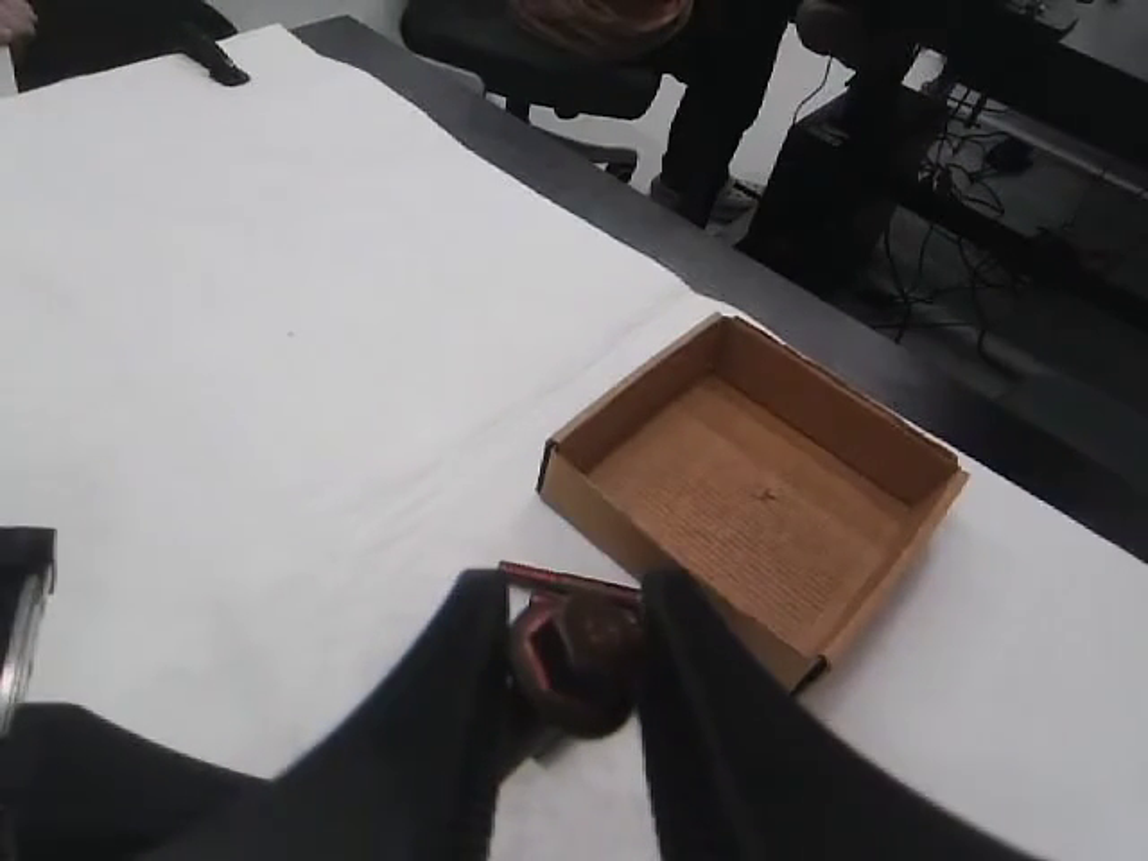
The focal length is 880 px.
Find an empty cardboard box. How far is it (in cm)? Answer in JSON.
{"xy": [754, 490], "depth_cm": 45.6}
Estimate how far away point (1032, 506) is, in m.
0.493
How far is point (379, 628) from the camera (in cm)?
36.4
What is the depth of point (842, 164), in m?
1.537
